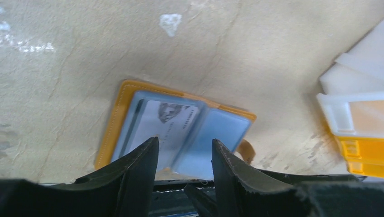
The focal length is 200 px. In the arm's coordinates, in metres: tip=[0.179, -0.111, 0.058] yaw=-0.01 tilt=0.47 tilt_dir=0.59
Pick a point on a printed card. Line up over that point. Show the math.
Printed card: at (169, 124)
Spot straight below the gripper: (169, 113)
Gap right in the picture: about -0.001 m
Gap up in the picture: about -0.013 m
Picture right, in the arm's axes = (cos(yaw), sin(yaw)) = (cos(-0.01), sin(-0.01)) = (1.000, -0.010)
Picture up, in the arm's axes = (-sin(yaw), cos(yaw)) = (0.010, 1.000)
Move = gap right * picture right + gap up * picture up = -0.001 * (1.000, -0.010) + (-0.013) * (0.010, 1.000) = (-0.001, -0.013) m
Target = tip + move = (0.179, -0.111) + (-0.001, -0.013) = (0.178, -0.124) m
Length of the move = sqrt((-0.001)^2 + (-0.013)^2) = 0.013 m
Already lined up (within 0.02 m)? 0.013 < 0.02, so yes
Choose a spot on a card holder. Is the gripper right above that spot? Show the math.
Card holder: at (181, 131)
Spot straight below the gripper: (169, 113)
Gap right in the picture: about 0.011 m
Gap up in the picture: about -0.026 m
Picture right, in the arm's axes = (cos(yaw), sin(yaw)) = (cos(-0.01), sin(-0.01)) = (1.000, -0.010)
Picture up, in the arm's axes = (-sin(yaw), cos(yaw)) = (0.010, 1.000)
Move = gap right * picture right + gap up * picture up = 0.011 * (1.000, -0.010) + (-0.026) * (0.010, 1.000) = (0.011, -0.026) m
Target = tip + move = (0.179, -0.111) + (0.011, -0.026) = (0.190, -0.137) m
Length of the move = sqrt(0.011^2 + (-0.026)^2) = 0.028 m
Lined up (within 0.02 m)? 0.028 >= 0.02, so no
